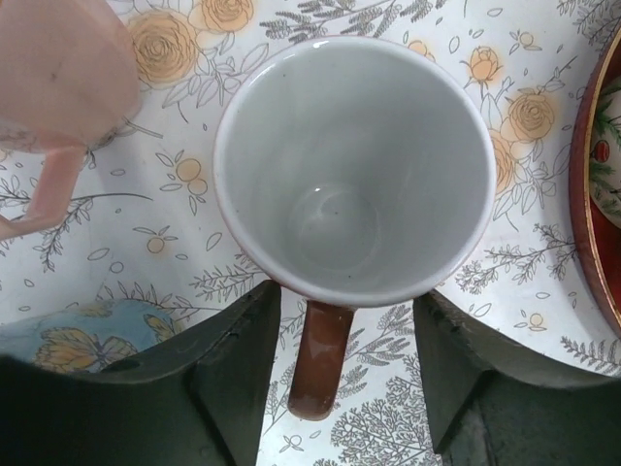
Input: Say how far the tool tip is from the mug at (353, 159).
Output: roughly 4.8cm
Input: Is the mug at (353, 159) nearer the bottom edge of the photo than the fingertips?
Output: no
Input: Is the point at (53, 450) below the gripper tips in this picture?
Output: yes
